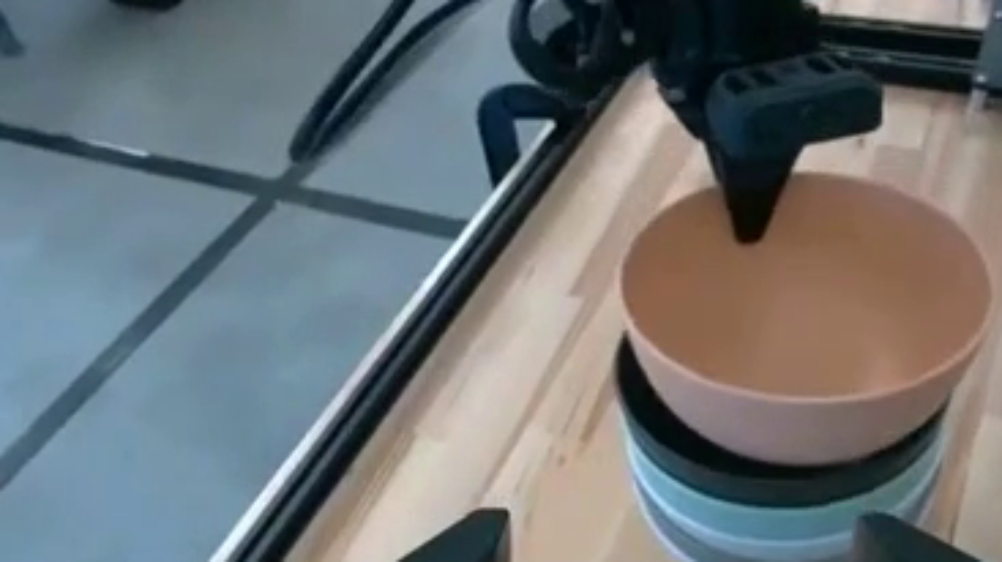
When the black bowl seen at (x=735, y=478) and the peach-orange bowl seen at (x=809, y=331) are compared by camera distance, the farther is the peach-orange bowl.
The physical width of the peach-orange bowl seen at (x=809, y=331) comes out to 14.2 centimetres.
